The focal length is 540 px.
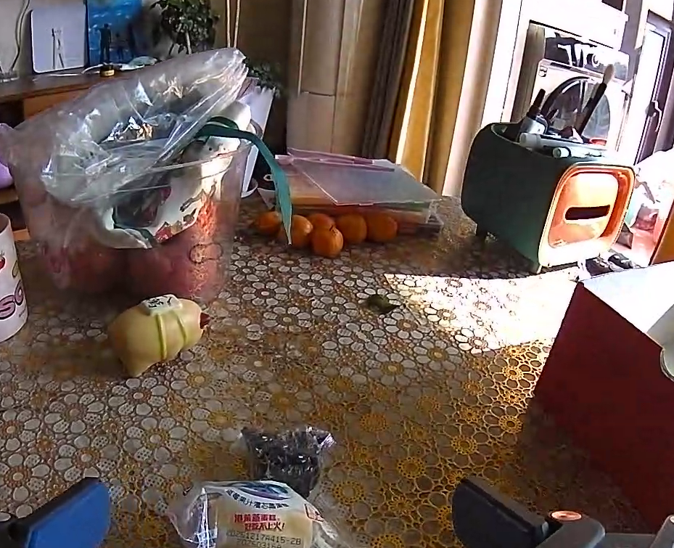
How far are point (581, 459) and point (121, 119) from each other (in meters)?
0.446

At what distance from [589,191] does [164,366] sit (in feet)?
1.632

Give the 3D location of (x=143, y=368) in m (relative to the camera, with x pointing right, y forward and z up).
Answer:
(-0.144, 0.382, -0.068)

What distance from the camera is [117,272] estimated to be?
0.428 meters

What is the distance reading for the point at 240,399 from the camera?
1.242 feet

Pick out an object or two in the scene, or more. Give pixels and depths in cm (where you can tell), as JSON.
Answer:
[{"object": "patterned table", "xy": [361, 363], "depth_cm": 43.3}, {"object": "green-orange organiser", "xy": [543, 203], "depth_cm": 55.7}, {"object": "clear-wrapped bun packet", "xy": [260, 533]}, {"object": "plastic bag", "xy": [144, 210], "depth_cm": 42.2}, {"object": "yellow pig toy", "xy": [158, 330], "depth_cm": 37.6}, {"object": "small dark packet", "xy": [289, 450], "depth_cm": 31.6}]

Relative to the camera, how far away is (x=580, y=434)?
378 mm

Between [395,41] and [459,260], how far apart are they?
1257 mm

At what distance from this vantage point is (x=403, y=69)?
1651mm

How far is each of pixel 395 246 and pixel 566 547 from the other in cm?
55.1

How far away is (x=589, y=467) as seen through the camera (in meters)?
0.357

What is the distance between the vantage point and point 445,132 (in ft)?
5.876

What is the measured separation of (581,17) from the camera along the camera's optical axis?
1793mm

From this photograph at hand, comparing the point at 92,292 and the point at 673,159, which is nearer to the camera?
the point at 92,292

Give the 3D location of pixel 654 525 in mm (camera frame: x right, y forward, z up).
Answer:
(232, 307, -166)

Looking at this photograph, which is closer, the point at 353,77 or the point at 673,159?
the point at 353,77

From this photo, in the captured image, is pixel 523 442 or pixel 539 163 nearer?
pixel 523 442

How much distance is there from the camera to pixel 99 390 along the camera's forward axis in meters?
0.365
